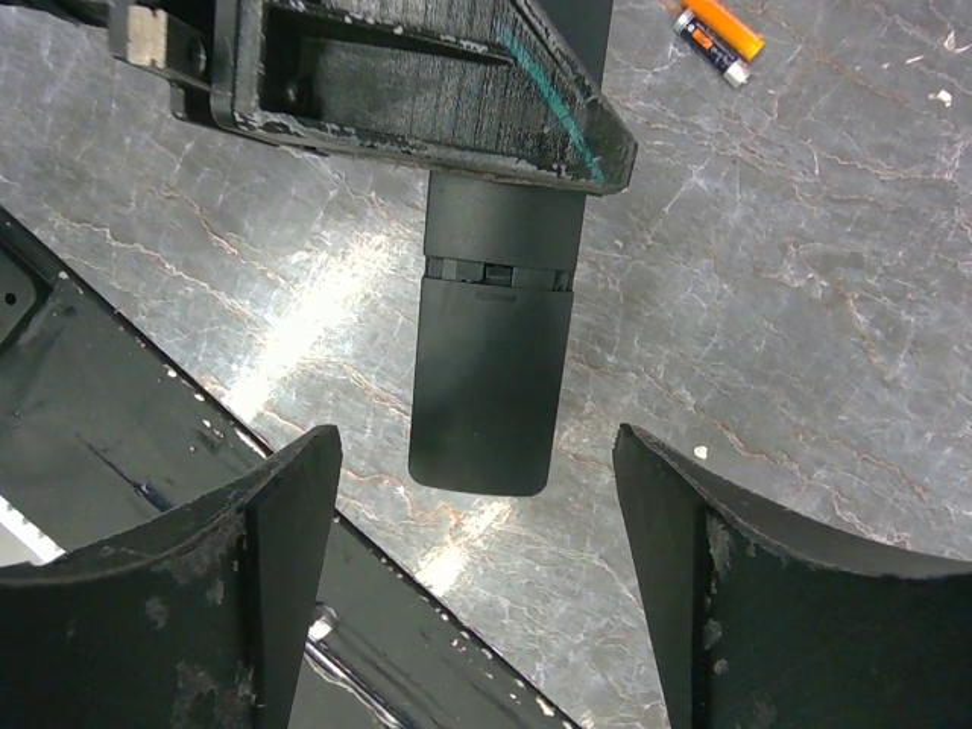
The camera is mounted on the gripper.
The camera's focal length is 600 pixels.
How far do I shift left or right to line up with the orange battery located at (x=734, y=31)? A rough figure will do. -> right by 12 centimeters
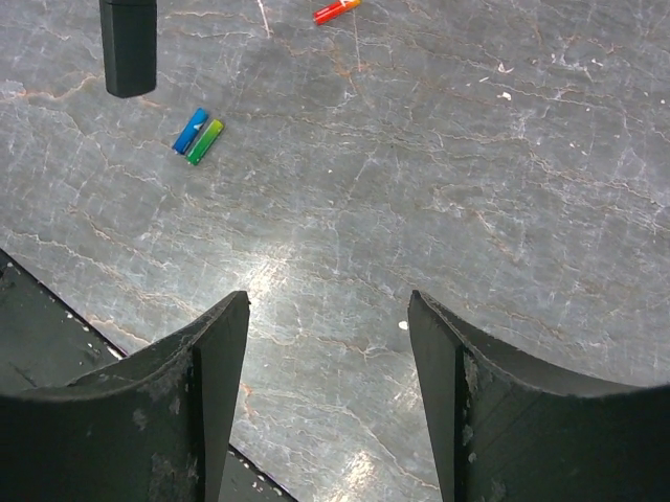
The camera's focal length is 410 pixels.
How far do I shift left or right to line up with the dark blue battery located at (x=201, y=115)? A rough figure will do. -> left by 11 centimeters
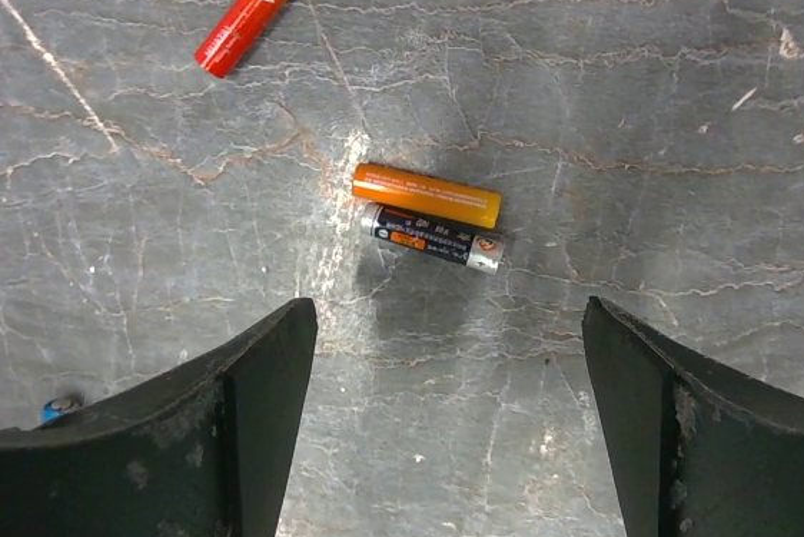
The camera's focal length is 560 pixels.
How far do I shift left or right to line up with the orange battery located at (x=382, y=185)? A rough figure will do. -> left by 2 centimeters
